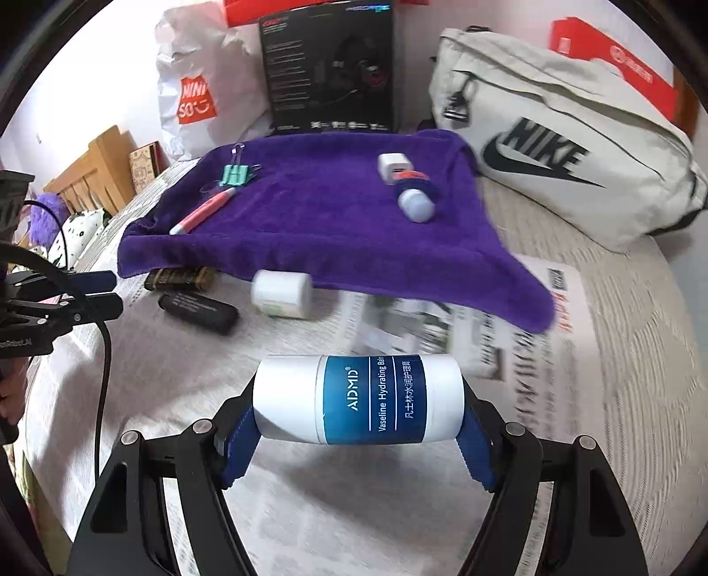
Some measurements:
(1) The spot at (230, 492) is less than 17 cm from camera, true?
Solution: Yes
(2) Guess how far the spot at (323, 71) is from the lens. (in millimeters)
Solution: The spot at (323, 71) sits about 296 mm away.
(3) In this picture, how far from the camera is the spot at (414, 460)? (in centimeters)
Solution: Looks like 11.7 cm.
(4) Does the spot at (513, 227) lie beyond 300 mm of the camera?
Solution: No
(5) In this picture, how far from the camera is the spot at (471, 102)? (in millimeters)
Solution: The camera is 228 mm from the spot at (471, 102).
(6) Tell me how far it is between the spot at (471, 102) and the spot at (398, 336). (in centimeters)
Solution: It's about 27.3 cm.
